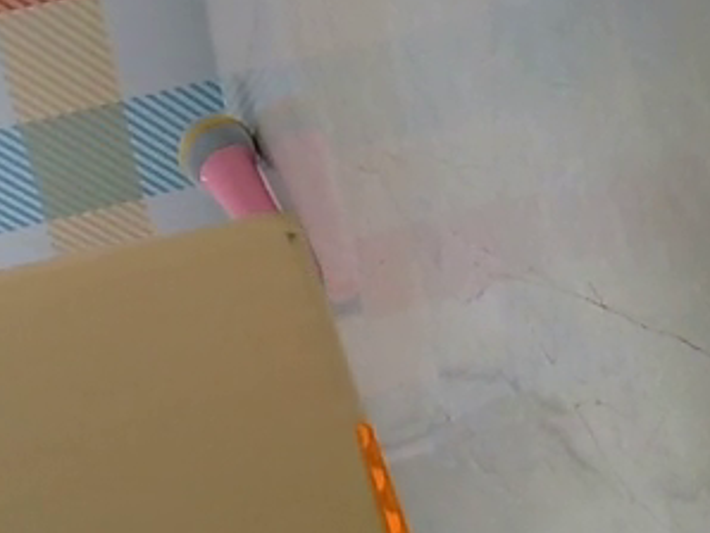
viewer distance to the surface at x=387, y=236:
40 cm.
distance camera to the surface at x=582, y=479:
27 cm.
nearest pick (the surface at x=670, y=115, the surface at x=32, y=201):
The surface at x=670, y=115.
